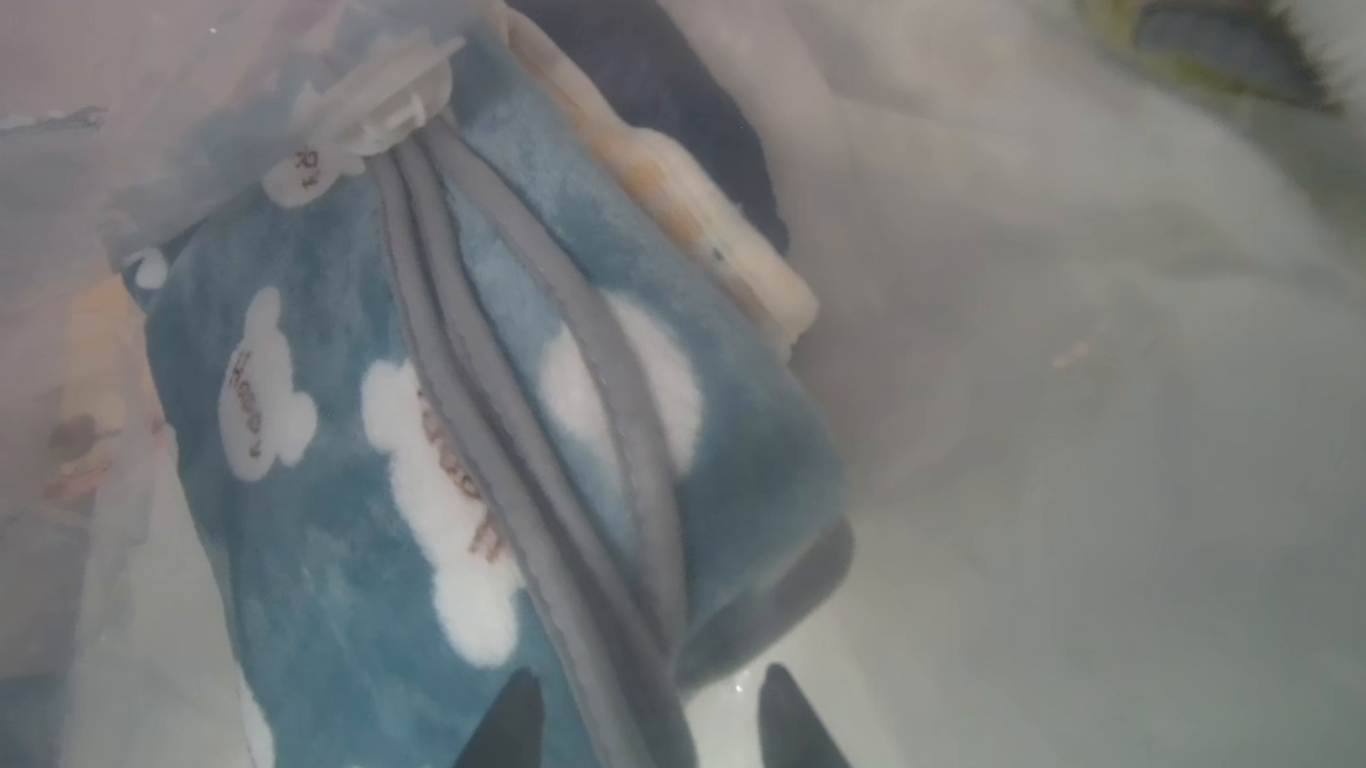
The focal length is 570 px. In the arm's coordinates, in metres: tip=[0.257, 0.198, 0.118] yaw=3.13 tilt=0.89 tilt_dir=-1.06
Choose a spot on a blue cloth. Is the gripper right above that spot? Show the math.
Blue cloth: at (381, 617)
Going straight down, the gripper lands at: (818, 622)
Gap right in the image: about -0.086 m
Gap up in the image: about 0.005 m
Image right, in the arm's axes = (cos(yaw), sin(yaw)) = (cos(3.13), sin(3.13)) = (-1.000, 0.012)
Image up, in the arm's axes = (-sin(yaw), cos(yaw)) = (-0.012, -1.000)
Move = gap right * image right + gap up * image up = -0.086 * (-1.000, 0.012) + 0.005 * (-0.012, -1.000) = (0.086, -0.006) m
Target = tip + move = (0.257, 0.198) + (0.086, -0.006) = (0.343, 0.192) m
Length of the move = sqrt(0.086^2 + (-0.006)^2) = 0.086 m
Lined up (within 0.02 m)? 0.086 >= 0.02, so no
